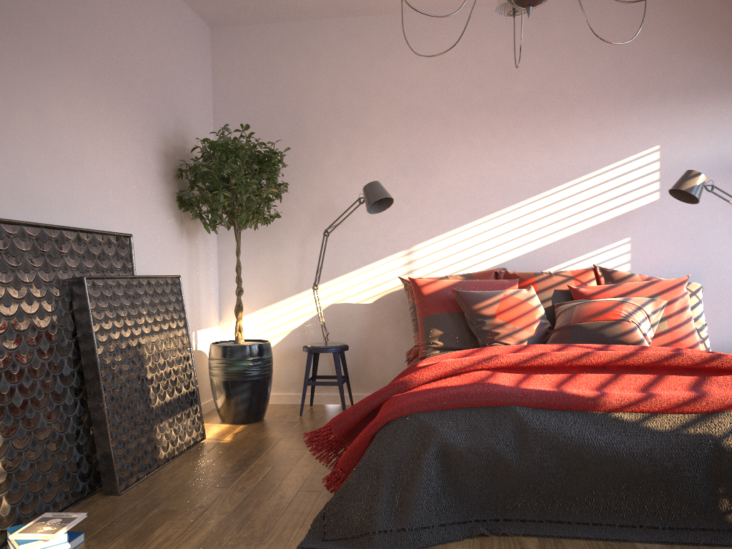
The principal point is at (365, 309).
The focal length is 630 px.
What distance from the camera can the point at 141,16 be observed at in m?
3.79

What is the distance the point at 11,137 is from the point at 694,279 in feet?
14.0

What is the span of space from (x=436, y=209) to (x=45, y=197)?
2706mm

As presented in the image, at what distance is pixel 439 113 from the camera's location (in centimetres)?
466

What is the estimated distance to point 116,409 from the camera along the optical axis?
9.86 ft

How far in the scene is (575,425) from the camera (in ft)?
7.95

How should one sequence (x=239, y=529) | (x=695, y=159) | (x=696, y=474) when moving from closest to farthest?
1. (x=696, y=474)
2. (x=239, y=529)
3. (x=695, y=159)

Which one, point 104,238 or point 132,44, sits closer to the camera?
point 104,238

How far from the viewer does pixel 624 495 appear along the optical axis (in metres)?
2.36

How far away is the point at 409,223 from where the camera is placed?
474 centimetres

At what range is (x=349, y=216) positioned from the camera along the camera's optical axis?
189 inches

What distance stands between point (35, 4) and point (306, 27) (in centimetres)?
232

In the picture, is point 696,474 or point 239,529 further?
point 239,529

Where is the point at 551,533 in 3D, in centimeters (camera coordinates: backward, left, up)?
(-237, -69, -84)

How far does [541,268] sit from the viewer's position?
463 cm

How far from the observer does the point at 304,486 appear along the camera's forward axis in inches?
118

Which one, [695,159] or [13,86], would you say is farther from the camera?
[695,159]

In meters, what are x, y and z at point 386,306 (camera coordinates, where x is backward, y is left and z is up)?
(-4.80, -0.15, 0.02)

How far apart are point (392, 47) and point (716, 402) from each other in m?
3.42

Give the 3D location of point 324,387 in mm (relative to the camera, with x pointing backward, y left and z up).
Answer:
(-4902, 324, -602)

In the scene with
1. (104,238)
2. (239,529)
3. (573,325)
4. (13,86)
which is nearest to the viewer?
(239,529)

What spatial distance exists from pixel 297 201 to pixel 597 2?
8.43ft

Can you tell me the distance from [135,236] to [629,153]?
338 cm
